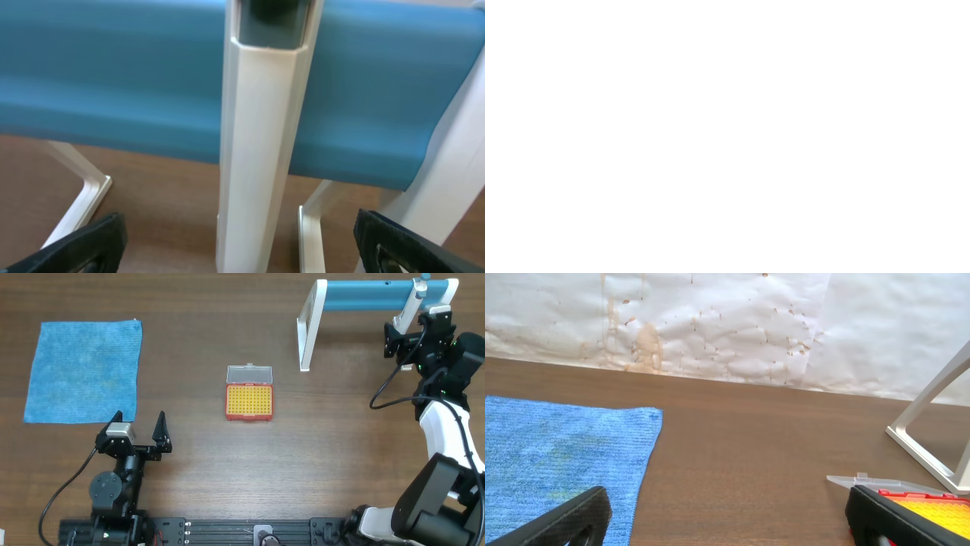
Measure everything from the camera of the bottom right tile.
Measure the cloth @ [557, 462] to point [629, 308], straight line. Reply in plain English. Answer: I get 14.3 inches.
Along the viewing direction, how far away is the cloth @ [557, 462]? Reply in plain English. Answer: 12.5 inches from the camera.
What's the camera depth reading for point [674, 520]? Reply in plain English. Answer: 10.7 inches or so.
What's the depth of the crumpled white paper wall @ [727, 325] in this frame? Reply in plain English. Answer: 22.3 inches.
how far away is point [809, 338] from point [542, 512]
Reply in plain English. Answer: About 23.2 inches, straight-line.
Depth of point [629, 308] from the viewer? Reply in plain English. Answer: That's 21.1 inches.
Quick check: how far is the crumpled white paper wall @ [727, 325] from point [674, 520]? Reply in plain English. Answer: 17.2 inches
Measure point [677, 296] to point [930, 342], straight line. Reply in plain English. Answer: My estimate is 24.8 inches.
